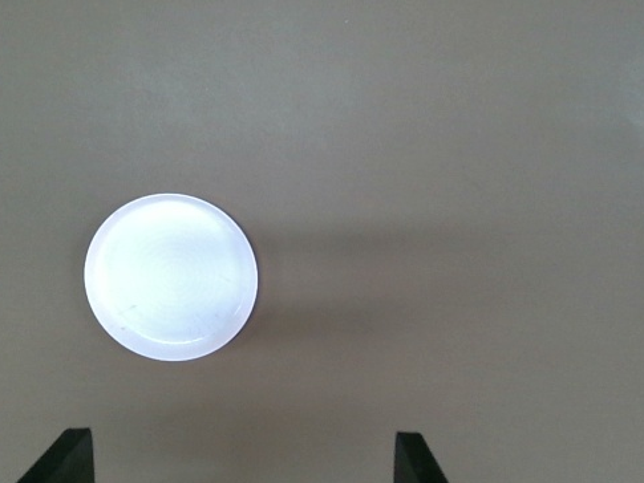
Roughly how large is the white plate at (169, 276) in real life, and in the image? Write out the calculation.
Physical size ≈ 18.6 cm
Opposite edges: (84, 277), (258, 277)
Size in pixels = 258 - 84 = 174 px
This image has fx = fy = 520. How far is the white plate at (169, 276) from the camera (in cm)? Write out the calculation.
Depth = focal length × physical size / size in pixels = 520 × 18.6 / 174 = 55.6 cm
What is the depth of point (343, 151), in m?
0.549
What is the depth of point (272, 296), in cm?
57.5
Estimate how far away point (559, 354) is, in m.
0.598
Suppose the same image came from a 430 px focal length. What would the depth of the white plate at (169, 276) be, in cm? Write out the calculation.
Depth = focal length × physical size / size in pixels = 430 × 18.6 / 174 = 46.0 cm
